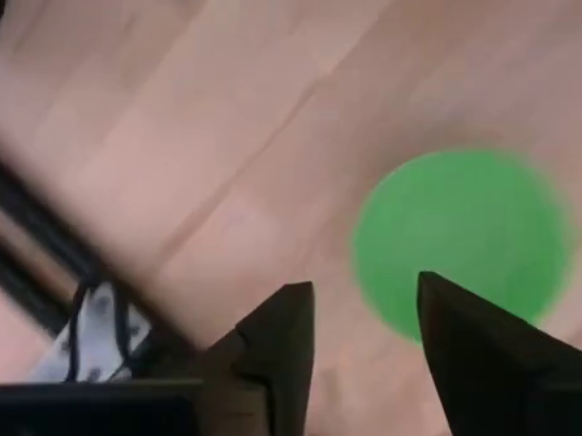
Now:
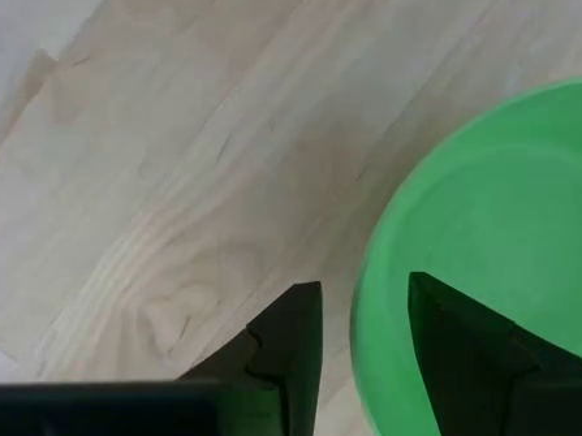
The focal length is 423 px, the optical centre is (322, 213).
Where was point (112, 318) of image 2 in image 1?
[327, 207]
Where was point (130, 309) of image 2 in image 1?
[336, 204]
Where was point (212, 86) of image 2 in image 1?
[392, 96]
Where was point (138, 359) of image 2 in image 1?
[336, 230]
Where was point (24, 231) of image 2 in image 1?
[293, 160]
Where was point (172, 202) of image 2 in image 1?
[365, 152]
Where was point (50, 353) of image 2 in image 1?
[295, 222]
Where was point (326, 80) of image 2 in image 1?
[449, 96]
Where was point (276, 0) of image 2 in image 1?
[429, 56]
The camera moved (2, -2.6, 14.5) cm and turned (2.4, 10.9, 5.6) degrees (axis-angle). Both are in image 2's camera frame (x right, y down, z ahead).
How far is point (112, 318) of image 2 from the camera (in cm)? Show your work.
Same point in image 1: (327, 207)
Lens distortion: small
Corrected for the turn = (327, 207) rotated by (-2.4, -10.9, -5.6) degrees = (246, 228)
Disparity in x = 246 - 112 = 134 px
Pixels from centre = 246 - 322 = -76 px
Depth = (focal length · move right - pixels from centre · move ahead) / disparity = (423 · 2 - (-76) · 14.5) / 134 = (846 - (-1102)) / 134 = 1948 / 134 = 14.5 cm
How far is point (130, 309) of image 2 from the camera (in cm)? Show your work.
Same point in image 1: (336, 204)
Lens distortion: small
Corrected for the turn = (336, 204) rotated by (-2.4, -10.9, -5.6) degrees = (255, 224)
Disparity in x = 255 - 130 = 125 px
Pixels from centre = 255 - 322 = -67 px
Depth = (focal length · move right - pixels from centre · move ahead) / disparity = (423 · 2 - (-67) · 14.5) / 125 = (846 - (-971.5)) / 125 = 1817.5 / 125 = 14.5 cm
